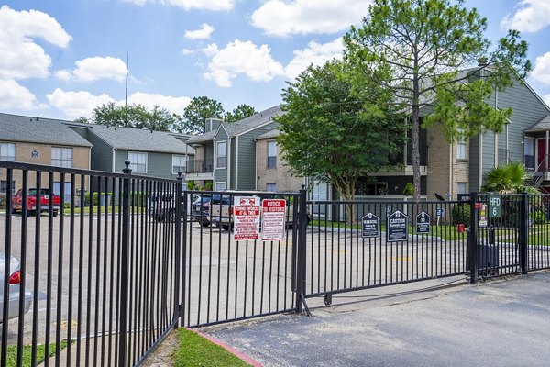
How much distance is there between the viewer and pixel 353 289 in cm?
730

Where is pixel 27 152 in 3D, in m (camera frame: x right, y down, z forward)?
(-20.15, -2.51, 38.19)

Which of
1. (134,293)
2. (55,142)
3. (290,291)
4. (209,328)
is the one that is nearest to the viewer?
(134,293)

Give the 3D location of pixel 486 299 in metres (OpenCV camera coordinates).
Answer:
(3.51, 1.93, 7.78)

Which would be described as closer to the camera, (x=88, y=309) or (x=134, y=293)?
(x=88, y=309)

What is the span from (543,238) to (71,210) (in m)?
10.9

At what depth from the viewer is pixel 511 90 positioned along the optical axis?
26.2m

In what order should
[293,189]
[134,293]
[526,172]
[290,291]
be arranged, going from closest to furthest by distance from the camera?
[134,293] < [290,291] < [526,172] < [293,189]

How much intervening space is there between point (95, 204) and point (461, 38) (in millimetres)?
18045

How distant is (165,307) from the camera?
17.3ft

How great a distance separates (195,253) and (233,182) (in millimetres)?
19959

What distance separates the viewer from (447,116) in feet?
61.3

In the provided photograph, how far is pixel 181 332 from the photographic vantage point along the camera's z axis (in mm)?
5465

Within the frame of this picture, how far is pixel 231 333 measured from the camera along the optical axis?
5.73m

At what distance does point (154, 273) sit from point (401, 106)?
61.8 feet

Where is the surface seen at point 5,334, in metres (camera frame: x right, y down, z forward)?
(-1.37, 0.77, 2.38)

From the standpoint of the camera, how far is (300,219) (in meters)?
6.64

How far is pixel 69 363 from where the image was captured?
310 centimetres

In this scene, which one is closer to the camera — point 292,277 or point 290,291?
point 292,277

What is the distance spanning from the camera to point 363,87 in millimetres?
19578

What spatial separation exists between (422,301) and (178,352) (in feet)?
14.6

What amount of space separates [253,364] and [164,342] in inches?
45.2
